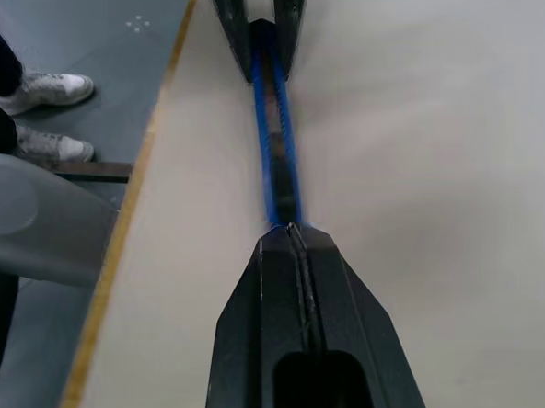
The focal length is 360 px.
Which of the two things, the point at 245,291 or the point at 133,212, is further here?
the point at 133,212

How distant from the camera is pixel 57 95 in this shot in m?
0.952

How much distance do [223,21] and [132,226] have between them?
0.302ft

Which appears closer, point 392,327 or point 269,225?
point 392,327

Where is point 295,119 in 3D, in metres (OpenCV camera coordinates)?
(0.010, -0.037, 0.160)

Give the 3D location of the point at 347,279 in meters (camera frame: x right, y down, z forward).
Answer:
(0.014, 0.014, 0.068)

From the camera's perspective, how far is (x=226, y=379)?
0.181 ft

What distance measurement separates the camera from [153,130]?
15.7 cm

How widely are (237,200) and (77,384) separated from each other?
0.080 meters

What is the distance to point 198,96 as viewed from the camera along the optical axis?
16.5cm

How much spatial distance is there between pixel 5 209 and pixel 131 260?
0.210 metres

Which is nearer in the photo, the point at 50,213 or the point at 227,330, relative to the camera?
the point at 227,330

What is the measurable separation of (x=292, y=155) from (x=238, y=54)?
0.055m

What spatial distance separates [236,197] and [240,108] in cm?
4.4

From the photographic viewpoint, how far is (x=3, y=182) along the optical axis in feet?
0.905

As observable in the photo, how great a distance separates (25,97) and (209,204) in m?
1.064

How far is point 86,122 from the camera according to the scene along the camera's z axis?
0.955 metres

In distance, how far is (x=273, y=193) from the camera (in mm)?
122

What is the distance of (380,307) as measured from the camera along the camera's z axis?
67 mm

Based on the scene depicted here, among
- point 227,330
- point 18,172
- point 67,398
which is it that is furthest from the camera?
point 18,172

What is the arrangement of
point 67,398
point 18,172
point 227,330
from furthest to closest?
1. point 18,172
2. point 67,398
3. point 227,330

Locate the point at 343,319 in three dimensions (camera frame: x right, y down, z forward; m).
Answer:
(0.012, 0.020, 0.061)

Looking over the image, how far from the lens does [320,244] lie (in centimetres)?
7.5
